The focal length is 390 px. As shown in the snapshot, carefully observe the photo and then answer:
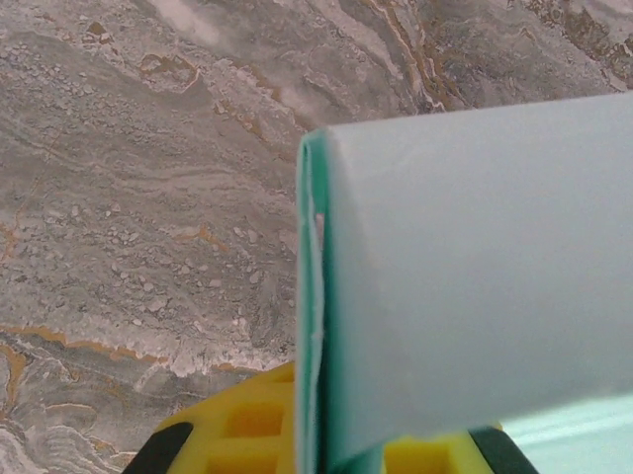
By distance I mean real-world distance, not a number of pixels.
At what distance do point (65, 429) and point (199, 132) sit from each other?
119 mm

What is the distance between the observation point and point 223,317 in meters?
0.15

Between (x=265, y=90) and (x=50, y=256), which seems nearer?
(x=50, y=256)

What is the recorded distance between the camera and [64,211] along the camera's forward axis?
141 mm

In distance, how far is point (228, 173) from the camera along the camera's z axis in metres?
0.16

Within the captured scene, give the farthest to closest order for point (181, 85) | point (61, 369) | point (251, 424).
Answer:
point (181, 85), point (61, 369), point (251, 424)

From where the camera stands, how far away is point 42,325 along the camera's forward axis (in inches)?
5.33

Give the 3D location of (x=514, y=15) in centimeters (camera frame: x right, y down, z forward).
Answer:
(10.8, -12.5, 21.5)

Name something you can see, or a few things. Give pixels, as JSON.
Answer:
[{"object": "paper box", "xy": [475, 268]}]

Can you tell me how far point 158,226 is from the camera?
0.15 m

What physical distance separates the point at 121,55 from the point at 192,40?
0.095 ft

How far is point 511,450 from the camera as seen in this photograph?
0.181 feet

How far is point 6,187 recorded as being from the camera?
0.14 metres

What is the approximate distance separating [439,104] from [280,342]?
13.8cm

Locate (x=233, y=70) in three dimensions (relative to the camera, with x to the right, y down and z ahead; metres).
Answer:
(-0.037, -0.072, 0.165)

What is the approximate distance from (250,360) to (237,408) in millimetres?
89

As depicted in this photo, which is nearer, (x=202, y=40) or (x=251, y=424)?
(x=251, y=424)

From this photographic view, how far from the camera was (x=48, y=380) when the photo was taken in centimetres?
13.4
